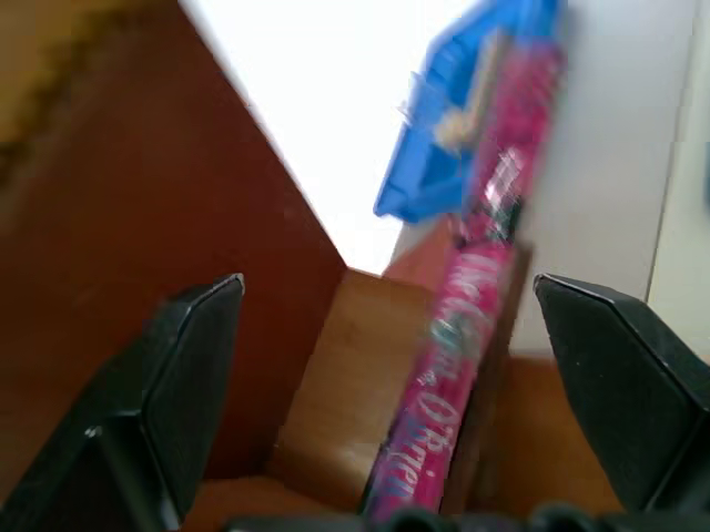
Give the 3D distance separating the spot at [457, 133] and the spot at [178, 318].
Estimated: 57.8 centimeters.

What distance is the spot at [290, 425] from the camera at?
Depth: 30.3 centimeters.

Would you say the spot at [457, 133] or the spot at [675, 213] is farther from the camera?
Farther: the spot at [457, 133]

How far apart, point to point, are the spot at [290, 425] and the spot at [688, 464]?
Around 27.1 centimeters.

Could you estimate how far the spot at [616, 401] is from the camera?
Approximately 7.5 centimeters.

